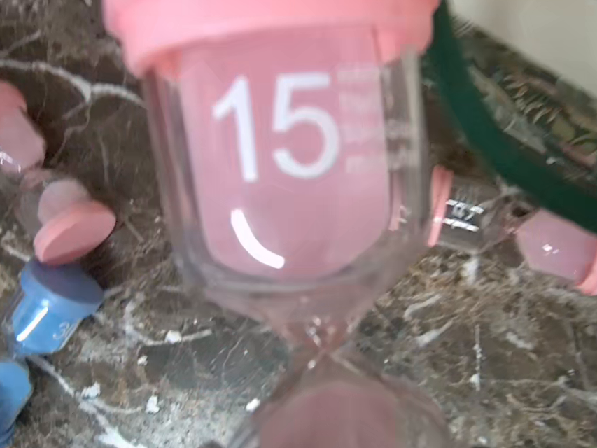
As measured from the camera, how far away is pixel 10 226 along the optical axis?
0.328 meters

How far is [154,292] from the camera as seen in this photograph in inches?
12.00

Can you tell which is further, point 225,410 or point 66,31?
point 66,31

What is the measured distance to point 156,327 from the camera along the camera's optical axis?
0.994 feet

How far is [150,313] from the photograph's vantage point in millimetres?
304

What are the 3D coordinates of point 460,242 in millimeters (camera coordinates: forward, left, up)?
(240, -86, -9)

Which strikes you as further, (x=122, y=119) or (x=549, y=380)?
(x=122, y=119)

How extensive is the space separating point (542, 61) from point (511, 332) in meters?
0.144

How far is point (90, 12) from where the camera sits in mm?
327

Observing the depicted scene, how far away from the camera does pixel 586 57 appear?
172 millimetres

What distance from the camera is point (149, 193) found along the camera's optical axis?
0.310 metres

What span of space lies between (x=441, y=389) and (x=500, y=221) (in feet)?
0.322

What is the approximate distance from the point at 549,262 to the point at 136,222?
244 millimetres

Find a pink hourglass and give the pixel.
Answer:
[285, 141]

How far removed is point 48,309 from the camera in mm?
274

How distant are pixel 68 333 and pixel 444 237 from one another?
21.8cm

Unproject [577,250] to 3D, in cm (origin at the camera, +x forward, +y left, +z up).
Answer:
(22.4, -14.3, -1.3)
